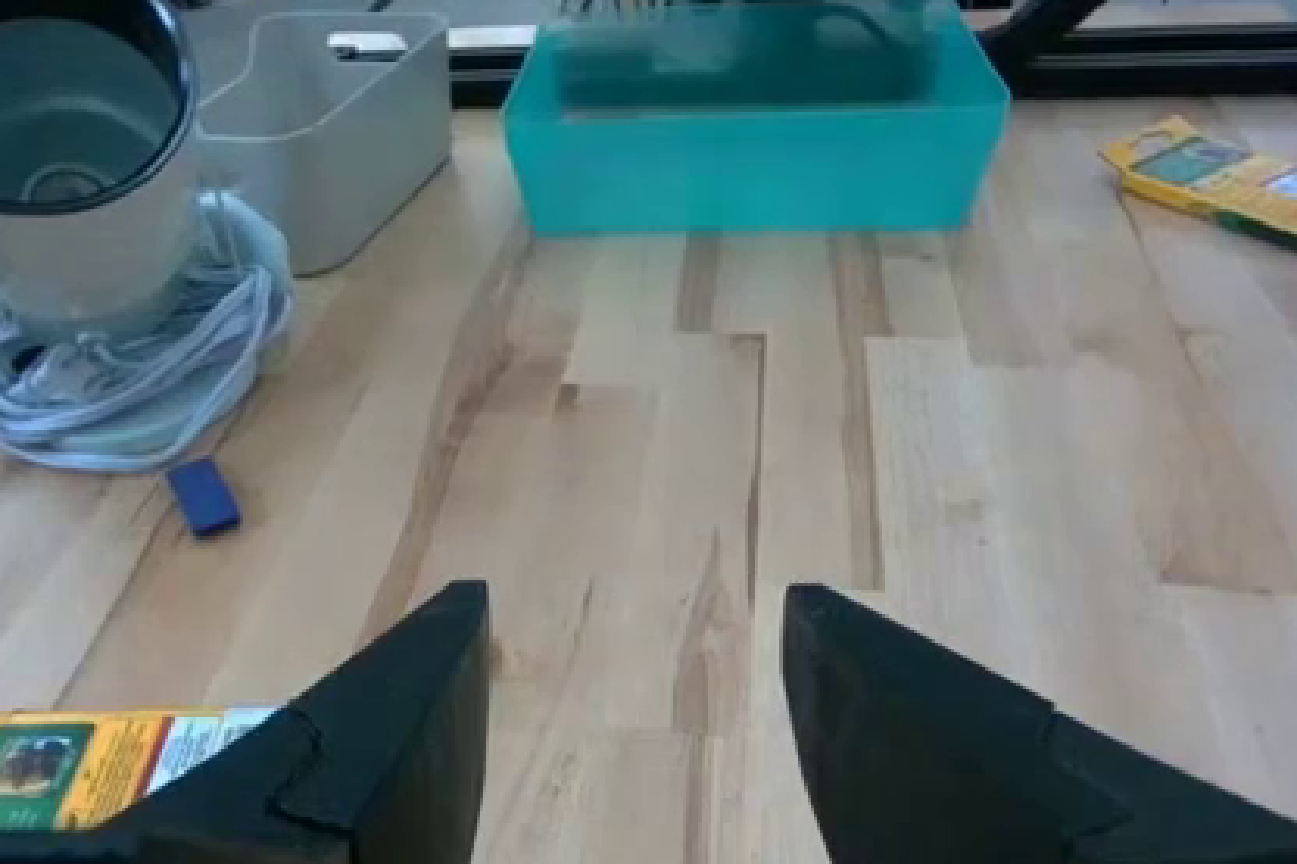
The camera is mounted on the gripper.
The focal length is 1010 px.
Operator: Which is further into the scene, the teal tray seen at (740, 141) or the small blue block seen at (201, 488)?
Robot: Looks like the teal tray.
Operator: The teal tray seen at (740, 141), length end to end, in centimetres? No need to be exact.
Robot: Maybe 25 cm.
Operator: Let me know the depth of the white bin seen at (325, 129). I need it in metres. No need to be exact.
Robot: It's 0.52 m away.
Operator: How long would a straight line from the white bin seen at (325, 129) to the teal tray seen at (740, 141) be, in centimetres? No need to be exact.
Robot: I get 21 cm.
